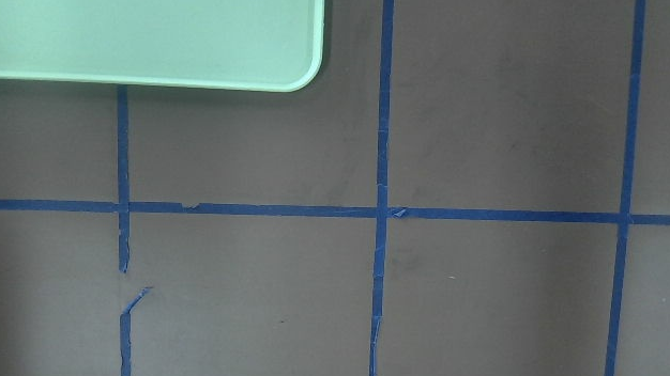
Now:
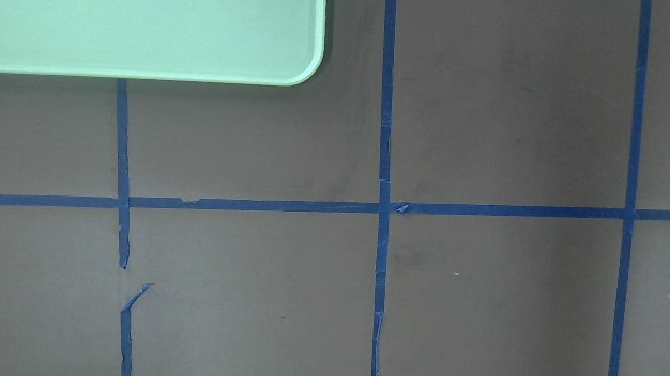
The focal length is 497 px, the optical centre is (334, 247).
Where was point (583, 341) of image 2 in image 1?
[579, 344]
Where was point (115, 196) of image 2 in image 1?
[115, 200]
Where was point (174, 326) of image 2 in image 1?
[174, 330]
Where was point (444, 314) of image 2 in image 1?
[441, 318]
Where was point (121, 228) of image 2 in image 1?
[121, 232]
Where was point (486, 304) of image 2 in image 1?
[483, 308]
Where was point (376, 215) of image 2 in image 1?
[373, 219]
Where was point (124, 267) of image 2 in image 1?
[124, 271]
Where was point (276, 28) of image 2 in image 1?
[275, 35]
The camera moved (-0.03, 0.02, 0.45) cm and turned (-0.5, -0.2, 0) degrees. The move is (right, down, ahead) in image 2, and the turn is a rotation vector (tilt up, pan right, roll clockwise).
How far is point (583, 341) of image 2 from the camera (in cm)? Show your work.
Same point in image 1: (579, 344)
Lens distortion: small
Without the rotation = (579, 344) rotated by (0.5, 0.2, 0) degrees = (581, 340)
Shift in x = 581 - 583 = -2 px, too small to triangulate
Estimated depth ≈ 50.1 cm
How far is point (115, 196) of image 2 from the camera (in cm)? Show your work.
Same point in image 1: (115, 200)
Lens distortion: small
Without the rotation = (115, 200) rotated by (0.5, 0.2, 0) degrees = (117, 196)
Shift in x = 117 - 115 = 2 px, too small to triangulate
Estimated depth ≈ 46.7 cm
